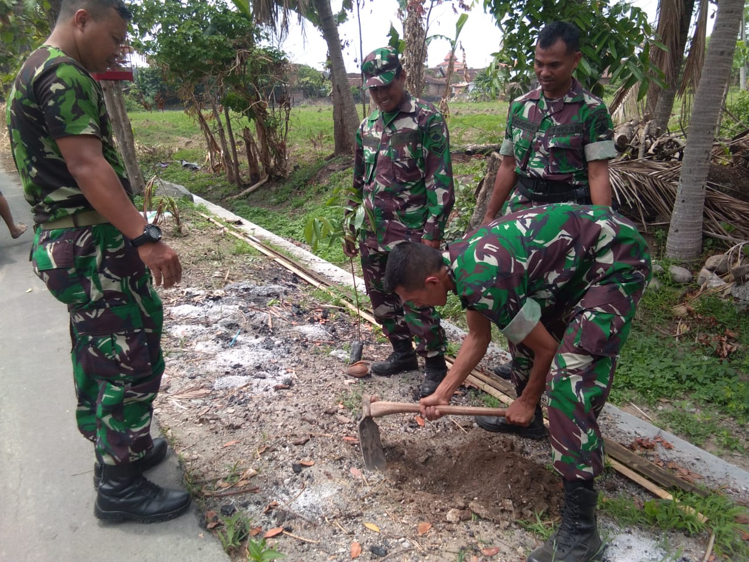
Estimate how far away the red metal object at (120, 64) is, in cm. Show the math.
Opposite edges: (92, 75), (133, 75)
Physical span ≈ 28.9 cm
Span in the image = 133 - 92 = 41 px
Focal length ≈ 510 px
Distance from the camera = focal length × physical span / span in the image = 510 × 28.9 / 41 = 359.5 cm
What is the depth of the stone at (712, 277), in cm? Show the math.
Opposite edges: (699, 271), (723, 285)
Physical span ≈ 23.0 cm
Span in the image = √((723 - 699)² + (285 - 271)²) = 28 px
Distance from the camera = focal length × physical span / span in the image = 510 × 23.0 / 28 = 418.9 cm
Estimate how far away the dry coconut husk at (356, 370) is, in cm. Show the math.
Opposite edges: (346, 369), (369, 369)
Physical span ≈ 15.5 cm
Span in the image = 369 - 346 = 23 px
Distance from the camera = focal length × physical span / span in the image = 510 × 15.5 / 23 = 343.7 cm
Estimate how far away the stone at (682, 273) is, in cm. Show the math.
Opposite edges: (669, 272), (693, 277)
Physical span ≈ 21.1 cm
Span in the image = √((693 - 669)² + (277 - 272)²) = 25 px
Distance from the camera = focal length × physical span / span in the image = 510 × 21.1 / 25 = 430.4 cm
